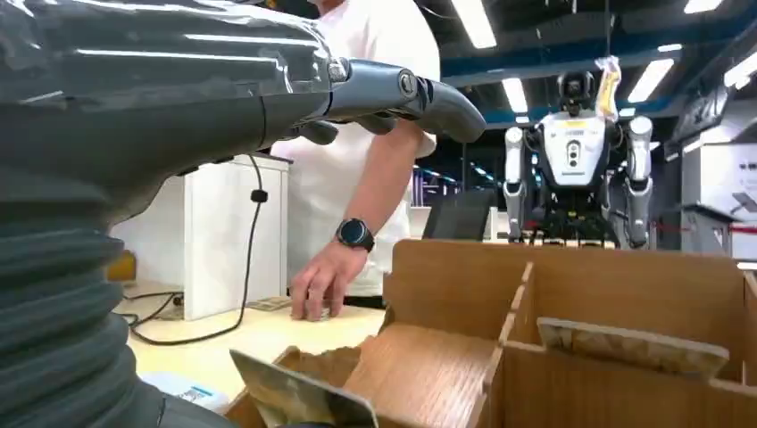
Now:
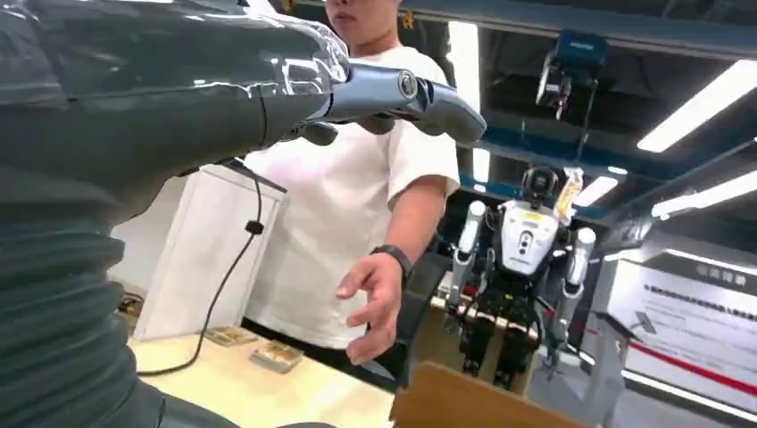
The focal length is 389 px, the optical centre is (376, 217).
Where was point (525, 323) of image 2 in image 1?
[597, 235]
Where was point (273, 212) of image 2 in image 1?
[283, 183]
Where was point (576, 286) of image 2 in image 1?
[643, 182]
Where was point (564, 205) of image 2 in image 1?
[606, 101]
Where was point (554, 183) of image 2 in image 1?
[590, 82]
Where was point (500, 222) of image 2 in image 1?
[541, 141]
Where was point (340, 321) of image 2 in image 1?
[379, 269]
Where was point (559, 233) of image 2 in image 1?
[609, 132]
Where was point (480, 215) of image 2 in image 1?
[519, 140]
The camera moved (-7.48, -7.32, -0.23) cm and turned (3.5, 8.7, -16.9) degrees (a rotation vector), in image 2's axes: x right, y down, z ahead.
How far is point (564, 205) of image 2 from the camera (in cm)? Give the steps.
Same point in image 1: (606, 101)
Lens distortion: small
Without the rotation = (606, 101) rotated by (-3.5, -8.7, 16.9) degrees = (549, 191)
Disparity in x = 549 - 564 = -15 px
Pixels from centre = 549 - 376 = 173 px
Depth = (focal length * move right - pixels from centre * move ahead) / disparity = (389 * (-7.48) - 173 * (-0.23)) / (-15) = (-2909.72 - (-39.79)) / (-15) = -2869.93 / (-15) = 191.3 cm
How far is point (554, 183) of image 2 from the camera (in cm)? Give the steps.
Same point in image 1: (590, 82)
Lens distortion: small
Without the rotation = (590, 82) rotated by (-3.5, -8.7, 16.9) degrees = (540, 170)
Disparity in x = 540 - 554 = -14 px
Pixels from centre = 540 - 376 = 164 px
Depth = (focal length * move right - pixels from centre * move ahead) / disparity = (389 * (-7.48) - 164 * (-0.23)) / (-14) = (-2909.72 - (-37.72)) / (-14) = -2872 / (-14) = 205.1 cm
